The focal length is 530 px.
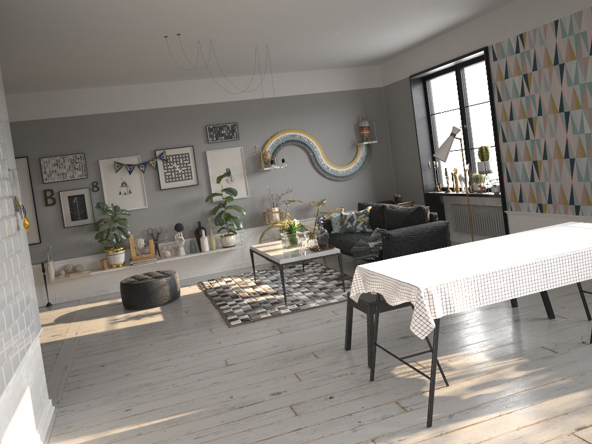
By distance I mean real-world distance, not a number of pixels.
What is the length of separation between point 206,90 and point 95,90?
162 centimetres

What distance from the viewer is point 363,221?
24.9 feet

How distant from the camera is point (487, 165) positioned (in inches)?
265

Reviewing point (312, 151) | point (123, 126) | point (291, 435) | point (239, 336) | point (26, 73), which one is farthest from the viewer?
point (312, 151)

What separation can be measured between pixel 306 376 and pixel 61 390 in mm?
1974

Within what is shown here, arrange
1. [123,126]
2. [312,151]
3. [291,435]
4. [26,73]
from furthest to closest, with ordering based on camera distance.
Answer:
[312,151] → [123,126] → [26,73] → [291,435]

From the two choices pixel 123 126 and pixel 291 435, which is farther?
pixel 123 126

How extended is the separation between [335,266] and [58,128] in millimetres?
4413

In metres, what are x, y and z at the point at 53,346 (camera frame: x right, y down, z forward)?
(-2.47, 1.27, 5.48)

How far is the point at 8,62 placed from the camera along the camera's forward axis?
549 cm

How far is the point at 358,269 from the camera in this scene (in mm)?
3573

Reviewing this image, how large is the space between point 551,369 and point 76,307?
5876 millimetres

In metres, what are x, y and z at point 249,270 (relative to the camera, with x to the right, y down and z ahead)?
(-0.71, 0.73, 8.11)

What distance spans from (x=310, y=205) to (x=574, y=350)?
204 inches

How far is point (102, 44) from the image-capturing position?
529 centimetres

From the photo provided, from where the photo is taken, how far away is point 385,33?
650 centimetres

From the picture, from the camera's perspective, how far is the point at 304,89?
8.52 meters

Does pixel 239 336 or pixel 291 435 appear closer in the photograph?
pixel 291 435

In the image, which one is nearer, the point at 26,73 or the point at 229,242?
the point at 26,73

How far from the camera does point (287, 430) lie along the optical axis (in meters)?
3.15

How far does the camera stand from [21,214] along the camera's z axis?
138 inches

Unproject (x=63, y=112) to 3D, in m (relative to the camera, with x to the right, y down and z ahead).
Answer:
(-3.33, -1.57, 7.45)

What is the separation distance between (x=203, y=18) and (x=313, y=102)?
389 cm
